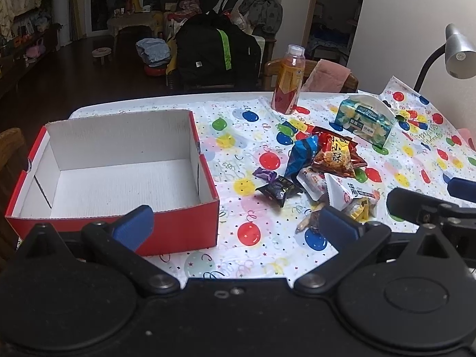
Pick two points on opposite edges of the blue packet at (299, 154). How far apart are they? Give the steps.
True size ≈ 4.5 cm
Endpoints: (291, 149), (311, 162)
Size in pixels = sqrt((311 - 291)^2 + (162 - 149)^2) = 24 px
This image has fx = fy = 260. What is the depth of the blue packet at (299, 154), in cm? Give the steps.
Depth = focal length * true size / size in pixels = 260 * 4.5 / 24 = 48.8 cm
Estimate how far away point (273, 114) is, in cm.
67.1
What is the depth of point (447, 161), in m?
0.59
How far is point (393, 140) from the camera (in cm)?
64.1
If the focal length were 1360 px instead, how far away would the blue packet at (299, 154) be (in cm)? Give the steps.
Depth = focal length * true size / size in pixels = 1360 * 4.5 / 24 = 255.0 cm
